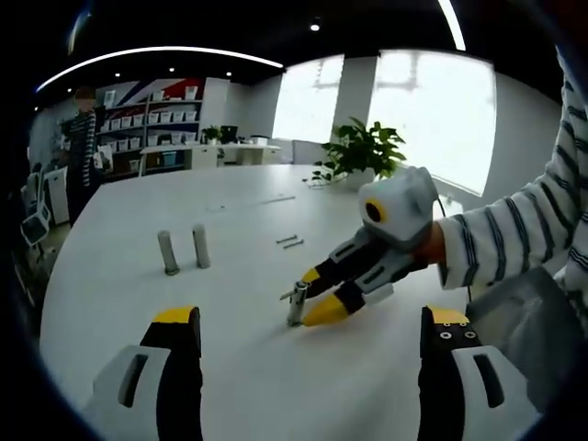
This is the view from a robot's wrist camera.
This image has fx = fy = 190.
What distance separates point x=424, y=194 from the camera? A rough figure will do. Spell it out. sixteen centimetres
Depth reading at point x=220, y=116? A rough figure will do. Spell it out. four hundred forty-one centimetres
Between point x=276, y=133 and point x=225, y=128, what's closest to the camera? point x=225, y=128
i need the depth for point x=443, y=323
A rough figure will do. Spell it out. seven centimetres
